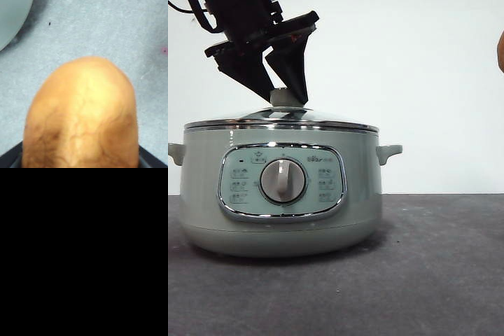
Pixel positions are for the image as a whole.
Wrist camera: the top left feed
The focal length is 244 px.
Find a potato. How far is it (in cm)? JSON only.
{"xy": [80, 143], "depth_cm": 8.6}
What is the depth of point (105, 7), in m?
0.339
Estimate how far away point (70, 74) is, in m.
0.099
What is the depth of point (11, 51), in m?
0.351
